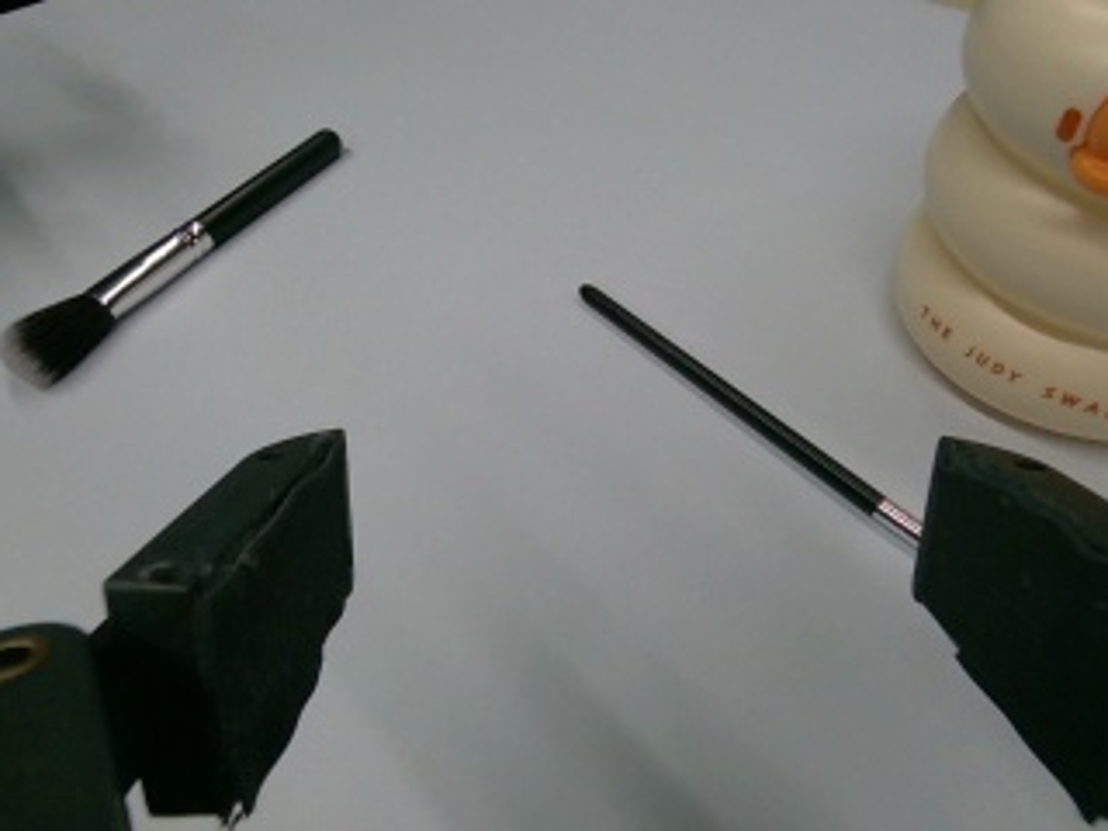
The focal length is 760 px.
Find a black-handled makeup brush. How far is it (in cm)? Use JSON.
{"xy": [57, 334], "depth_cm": 24.4}
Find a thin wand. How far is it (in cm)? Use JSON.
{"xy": [638, 337], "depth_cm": 23.2}
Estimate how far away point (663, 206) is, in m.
0.277
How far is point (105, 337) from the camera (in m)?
0.259
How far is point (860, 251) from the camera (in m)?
0.250
